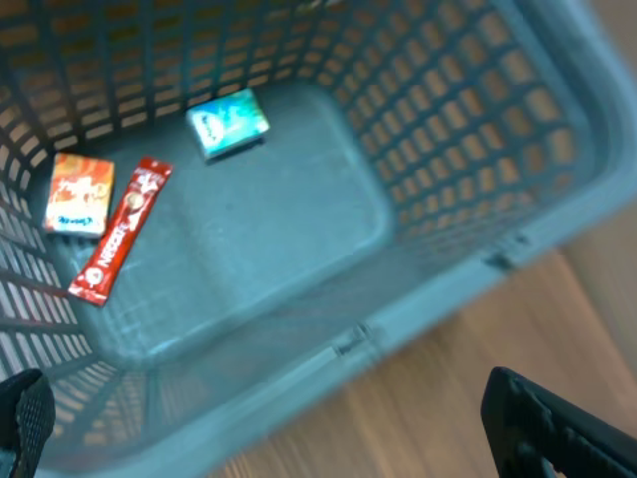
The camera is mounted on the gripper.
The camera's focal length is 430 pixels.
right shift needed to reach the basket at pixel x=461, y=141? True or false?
true
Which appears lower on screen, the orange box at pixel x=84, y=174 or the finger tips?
the finger tips
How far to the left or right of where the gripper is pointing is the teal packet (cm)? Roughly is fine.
left: 4 cm
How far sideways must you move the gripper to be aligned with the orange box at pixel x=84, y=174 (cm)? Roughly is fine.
left: 17 cm
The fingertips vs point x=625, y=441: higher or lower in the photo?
higher
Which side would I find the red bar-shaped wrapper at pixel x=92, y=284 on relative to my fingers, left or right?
left
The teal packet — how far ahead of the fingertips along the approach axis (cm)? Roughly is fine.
approximately 39 cm
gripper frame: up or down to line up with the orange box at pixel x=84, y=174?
down
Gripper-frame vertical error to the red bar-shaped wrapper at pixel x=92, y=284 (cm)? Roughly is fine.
down: 14 cm
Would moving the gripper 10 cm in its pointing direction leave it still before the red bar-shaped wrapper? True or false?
true
